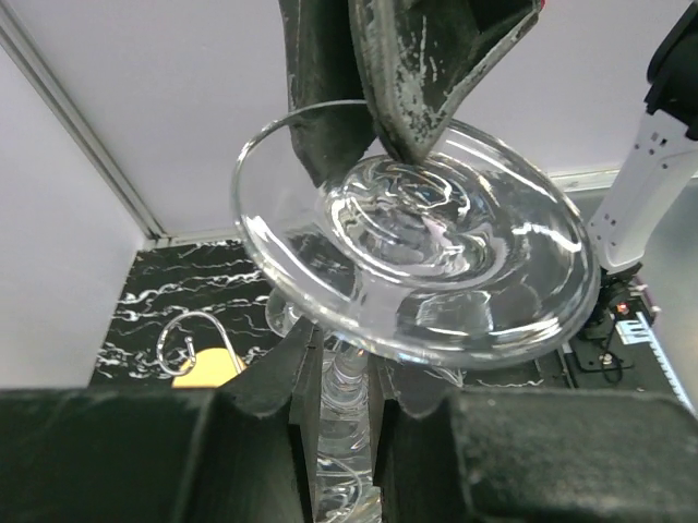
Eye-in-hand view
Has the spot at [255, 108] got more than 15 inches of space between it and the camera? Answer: yes
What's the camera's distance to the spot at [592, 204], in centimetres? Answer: about 77.9 centimetres
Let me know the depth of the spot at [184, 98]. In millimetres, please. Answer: about 692 millimetres
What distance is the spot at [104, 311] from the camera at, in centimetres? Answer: about 75.1 centimetres
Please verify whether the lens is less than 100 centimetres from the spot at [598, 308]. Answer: yes
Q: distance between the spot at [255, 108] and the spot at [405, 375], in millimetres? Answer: about 705 millimetres
